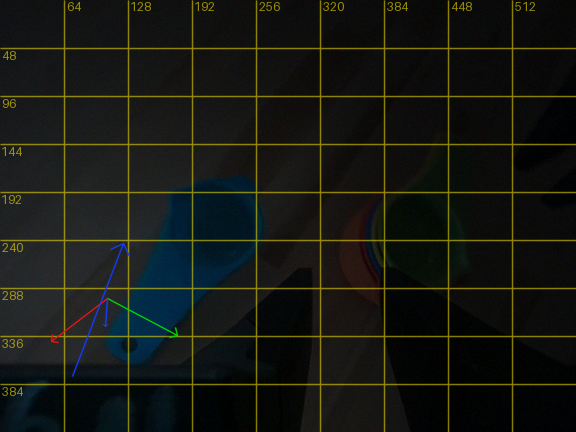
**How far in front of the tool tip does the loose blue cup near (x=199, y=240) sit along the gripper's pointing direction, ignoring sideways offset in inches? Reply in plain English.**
Still 6.2in.

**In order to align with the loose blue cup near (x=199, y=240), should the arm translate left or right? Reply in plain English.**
Hmm, left.

